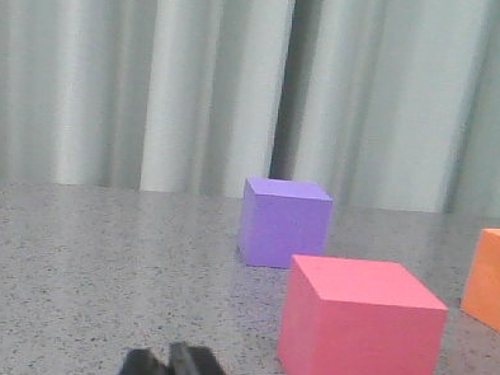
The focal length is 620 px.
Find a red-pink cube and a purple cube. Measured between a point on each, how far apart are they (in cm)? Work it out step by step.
Red-pink cube: at (361, 326), depth ≈ 29.1 cm
Purple cube: at (284, 212), depth ≈ 48.4 cm
Difference across the image ≈ 6.3 cm
Depth difference = 48.4 - 29.1 = 19.3 cm
Total distance = sqrt(difference across the image^2 + depth difference^2) = sqrt(6.3^2 + 19.3^2) = 20.3 cm
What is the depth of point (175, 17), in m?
0.653
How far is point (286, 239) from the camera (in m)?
0.491
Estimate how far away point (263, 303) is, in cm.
42.8
